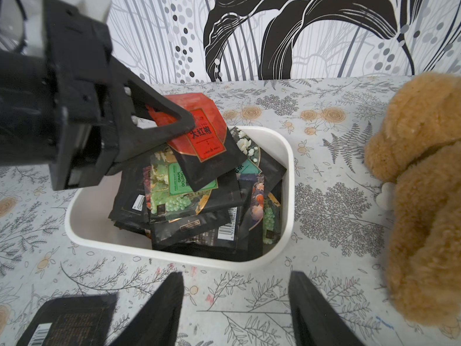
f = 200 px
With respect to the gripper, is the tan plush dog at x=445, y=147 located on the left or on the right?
Right.
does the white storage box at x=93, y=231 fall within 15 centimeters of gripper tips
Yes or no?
No.
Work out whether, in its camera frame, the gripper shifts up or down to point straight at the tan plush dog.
Up.
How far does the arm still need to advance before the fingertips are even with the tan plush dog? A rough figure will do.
11 centimeters.
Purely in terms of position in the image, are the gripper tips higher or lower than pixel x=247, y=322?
Higher.
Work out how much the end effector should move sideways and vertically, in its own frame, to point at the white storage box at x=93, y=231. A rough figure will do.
Left: 17 centimeters / down: 8 centimeters.
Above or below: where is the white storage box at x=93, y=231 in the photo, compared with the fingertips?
Above.
